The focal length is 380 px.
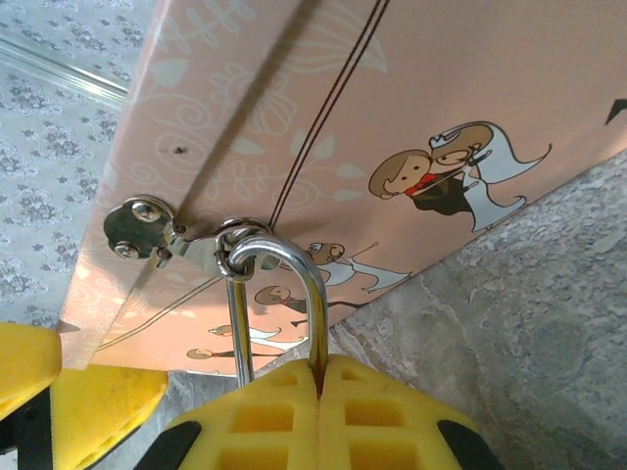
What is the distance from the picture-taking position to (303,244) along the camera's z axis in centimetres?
9.1

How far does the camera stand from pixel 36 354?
105 mm

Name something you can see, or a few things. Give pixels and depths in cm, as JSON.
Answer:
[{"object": "small padlock", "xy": [317, 313], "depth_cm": 8.3}]

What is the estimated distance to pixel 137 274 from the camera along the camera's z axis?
0.096 meters

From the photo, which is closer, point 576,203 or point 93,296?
point 576,203

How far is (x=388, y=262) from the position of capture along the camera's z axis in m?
0.104

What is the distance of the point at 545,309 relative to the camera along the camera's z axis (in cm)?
8.1

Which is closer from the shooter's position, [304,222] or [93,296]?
[304,222]

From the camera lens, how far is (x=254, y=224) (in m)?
0.081

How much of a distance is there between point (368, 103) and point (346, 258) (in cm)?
4.6

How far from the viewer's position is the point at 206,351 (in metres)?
0.152

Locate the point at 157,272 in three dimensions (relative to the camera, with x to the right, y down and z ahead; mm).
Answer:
(-39, 9, 95)

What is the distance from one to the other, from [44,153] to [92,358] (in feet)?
2.006

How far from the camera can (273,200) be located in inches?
3.04

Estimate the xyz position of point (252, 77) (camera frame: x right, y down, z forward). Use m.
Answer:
(-0.009, -0.024, 0.057)

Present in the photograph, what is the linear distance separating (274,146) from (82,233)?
66.8 cm

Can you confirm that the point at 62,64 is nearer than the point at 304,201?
No

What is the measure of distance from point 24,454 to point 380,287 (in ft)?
0.590
